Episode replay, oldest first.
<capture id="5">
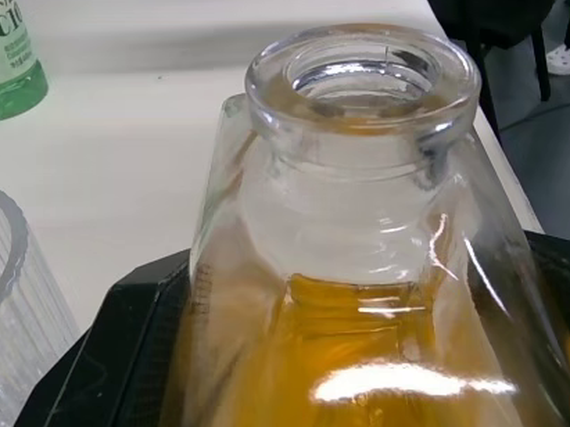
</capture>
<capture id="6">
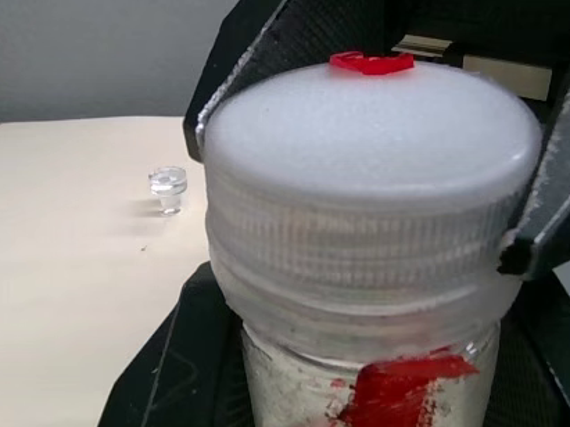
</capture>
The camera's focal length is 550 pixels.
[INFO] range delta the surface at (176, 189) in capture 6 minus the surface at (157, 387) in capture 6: 36 cm
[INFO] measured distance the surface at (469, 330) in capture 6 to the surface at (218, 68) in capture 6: 4 cm
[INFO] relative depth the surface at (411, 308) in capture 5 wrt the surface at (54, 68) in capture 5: -31 cm
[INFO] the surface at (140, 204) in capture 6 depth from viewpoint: 43 cm
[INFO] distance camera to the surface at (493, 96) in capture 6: 6 cm
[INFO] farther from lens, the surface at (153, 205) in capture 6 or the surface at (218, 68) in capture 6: the surface at (153, 205) in capture 6
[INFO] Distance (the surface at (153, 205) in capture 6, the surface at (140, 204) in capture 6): 1 cm
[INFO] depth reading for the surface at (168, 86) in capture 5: 36 cm
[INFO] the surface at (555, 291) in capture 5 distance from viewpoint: 7 cm
